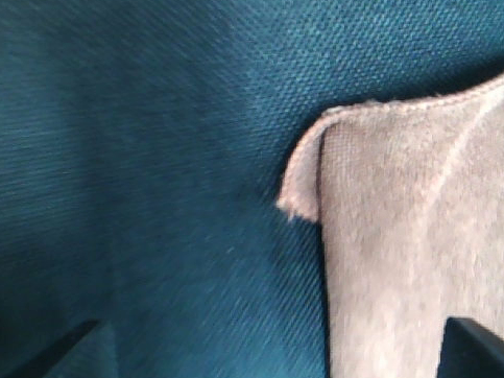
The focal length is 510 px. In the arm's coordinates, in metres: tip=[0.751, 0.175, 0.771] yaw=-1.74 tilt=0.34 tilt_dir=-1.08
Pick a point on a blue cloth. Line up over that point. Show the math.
Blue cloth: at (123, 127)
Where the gripper would land: (246, 312)
Gap right in the image ≈ -0.033 m
Gap up in the image ≈ 0.052 m
Image right, in the arm's axes = (cos(yaw), sin(yaw)) = (cos(-1.74), sin(-1.74)) = (-0.168, -0.986)
Image up, in the arm's axes = (-sin(yaw), cos(yaw)) = (0.986, -0.168)
Move = gap right × image right + gap up × image up = -0.033 × (-0.168, -0.986) + 0.052 × (0.986, -0.168) = (0.057, 0.024) m
New position = tip + move = (0.751, 0.175) + (0.057, 0.024) = (0.808, 0.199) m
Distance to move = √(0.057² + 0.024²) = 0.062 m
Lined up already (within 0.02 m)? 0.062 ≥ 0.02, so no
